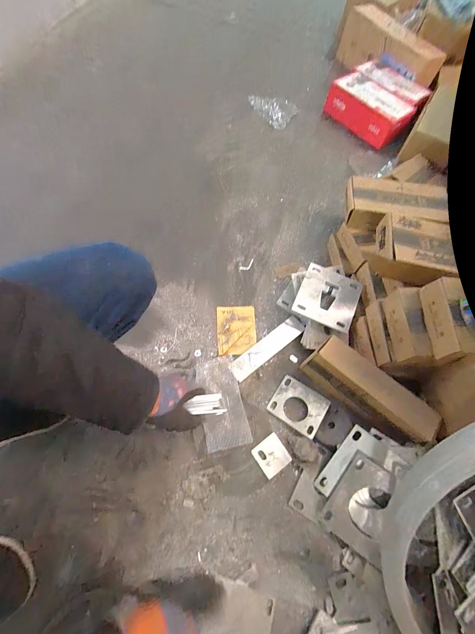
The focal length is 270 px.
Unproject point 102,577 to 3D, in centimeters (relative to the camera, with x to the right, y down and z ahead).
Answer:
(-25.2, 48.4, 50.9)

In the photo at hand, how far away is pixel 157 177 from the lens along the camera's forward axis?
1.087 meters

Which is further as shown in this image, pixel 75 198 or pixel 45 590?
pixel 75 198

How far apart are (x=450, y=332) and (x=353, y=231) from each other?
15.60 inches

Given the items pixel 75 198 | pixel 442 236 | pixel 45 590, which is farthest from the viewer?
pixel 75 198

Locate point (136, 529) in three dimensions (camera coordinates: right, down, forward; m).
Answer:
(-0.200, 0.421, 0.542)

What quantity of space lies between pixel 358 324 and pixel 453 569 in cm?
46.3

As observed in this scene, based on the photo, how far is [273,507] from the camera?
57.9 centimetres

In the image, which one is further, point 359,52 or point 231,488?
point 359,52

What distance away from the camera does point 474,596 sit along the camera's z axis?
402 mm

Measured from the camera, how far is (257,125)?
1039 mm

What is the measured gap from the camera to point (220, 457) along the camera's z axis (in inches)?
23.69

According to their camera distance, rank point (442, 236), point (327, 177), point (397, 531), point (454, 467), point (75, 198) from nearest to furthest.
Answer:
point (454, 467) → point (397, 531) → point (442, 236) → point (327, 177) → point (75, 198)

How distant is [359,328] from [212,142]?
818 mm

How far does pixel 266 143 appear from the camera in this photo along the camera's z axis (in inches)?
40.46

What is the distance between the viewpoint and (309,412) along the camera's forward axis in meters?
0.644

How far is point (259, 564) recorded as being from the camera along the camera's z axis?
1.752 ft

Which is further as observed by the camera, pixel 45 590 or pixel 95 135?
pixel 95 135

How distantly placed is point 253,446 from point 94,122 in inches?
50.36

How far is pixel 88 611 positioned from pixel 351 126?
1.498 m

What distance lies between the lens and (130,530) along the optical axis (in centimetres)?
54.1

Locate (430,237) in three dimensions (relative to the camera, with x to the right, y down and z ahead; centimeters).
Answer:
(42.2, -17.4, 59.8)

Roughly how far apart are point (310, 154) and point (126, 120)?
0.686 metres
